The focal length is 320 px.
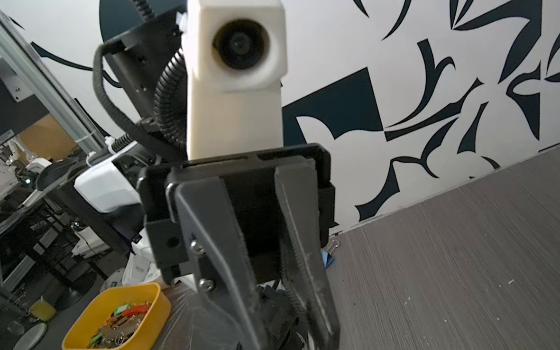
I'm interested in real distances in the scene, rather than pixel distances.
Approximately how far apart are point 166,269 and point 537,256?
56.7cm

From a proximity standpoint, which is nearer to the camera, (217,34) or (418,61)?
(217,34)

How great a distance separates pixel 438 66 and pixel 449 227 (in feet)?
0.981

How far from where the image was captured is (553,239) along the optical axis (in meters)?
0.481

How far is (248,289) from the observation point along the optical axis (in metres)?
0.114

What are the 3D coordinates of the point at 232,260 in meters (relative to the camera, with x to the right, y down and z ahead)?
(-0.018, 0.031, 0.122)

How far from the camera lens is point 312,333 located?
116mm

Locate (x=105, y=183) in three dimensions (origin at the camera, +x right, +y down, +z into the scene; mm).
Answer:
(-227, 13, 443)

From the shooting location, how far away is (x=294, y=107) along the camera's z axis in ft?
2.174

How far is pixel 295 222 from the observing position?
13.5 cm

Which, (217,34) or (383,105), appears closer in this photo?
(217,34)

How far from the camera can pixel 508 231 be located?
1.735 ft

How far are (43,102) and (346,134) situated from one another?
1.881 feet

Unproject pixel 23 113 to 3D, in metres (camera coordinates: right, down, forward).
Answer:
(-0.516, -0.114, 0.711)

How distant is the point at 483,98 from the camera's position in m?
0.650

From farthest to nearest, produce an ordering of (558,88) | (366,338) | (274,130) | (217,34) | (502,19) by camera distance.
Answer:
(558,88) > (502,19) > (366,338) > (274,130) > (217,34)

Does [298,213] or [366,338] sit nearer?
[298,213]

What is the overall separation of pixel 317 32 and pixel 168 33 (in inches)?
17.52

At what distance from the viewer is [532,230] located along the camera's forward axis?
0.509 meters

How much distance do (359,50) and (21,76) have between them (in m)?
0.603

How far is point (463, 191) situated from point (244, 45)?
66.1cm

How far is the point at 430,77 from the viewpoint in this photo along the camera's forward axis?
0.632m

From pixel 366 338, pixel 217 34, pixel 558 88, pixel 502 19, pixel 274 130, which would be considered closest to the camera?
pixel 217 34
